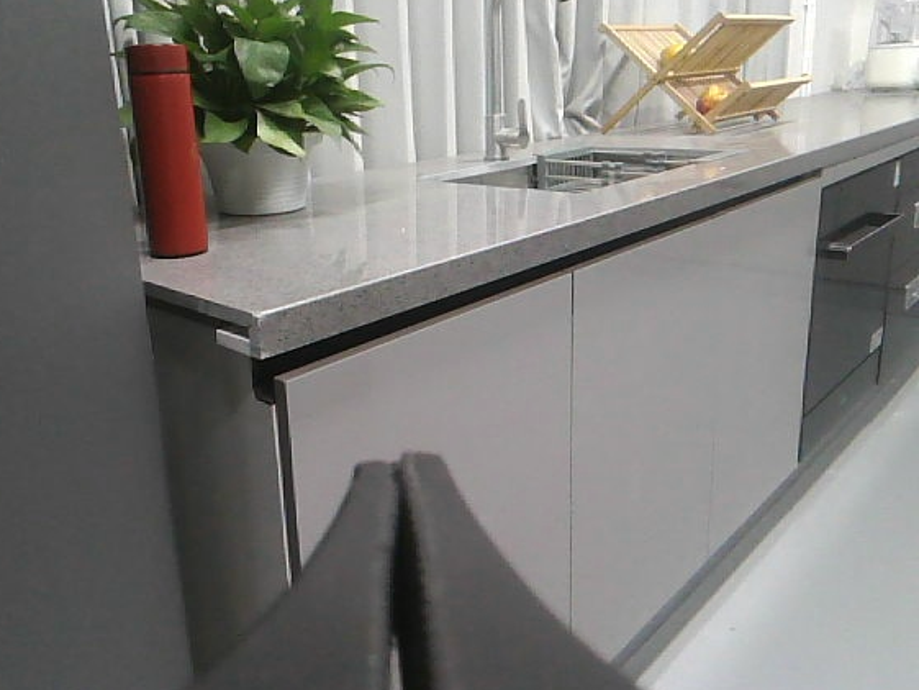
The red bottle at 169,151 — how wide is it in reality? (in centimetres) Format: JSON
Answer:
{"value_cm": 6}
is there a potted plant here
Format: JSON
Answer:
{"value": true}
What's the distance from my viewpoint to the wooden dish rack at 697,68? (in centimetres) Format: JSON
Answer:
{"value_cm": 207}
